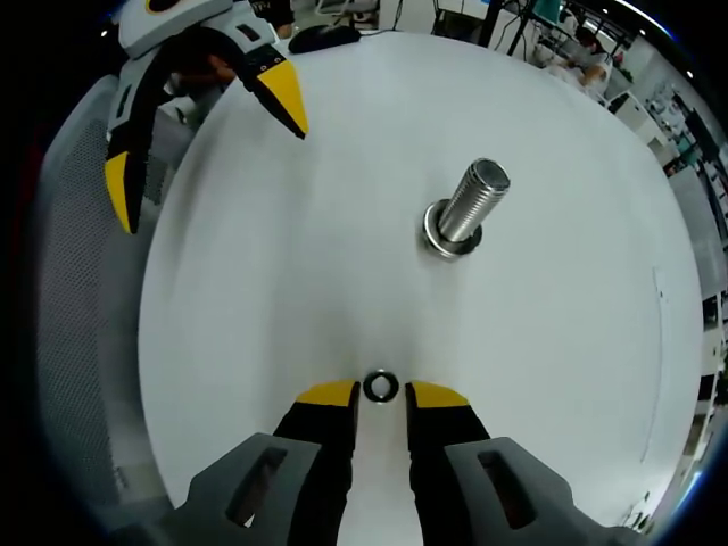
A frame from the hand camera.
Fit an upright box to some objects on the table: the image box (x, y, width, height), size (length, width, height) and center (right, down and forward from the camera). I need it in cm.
1. silver metal bolt: [423, 158, 87, 102]; [3.4, 2.7, 6.6]; [4.6, -2.8, 11.1] cm

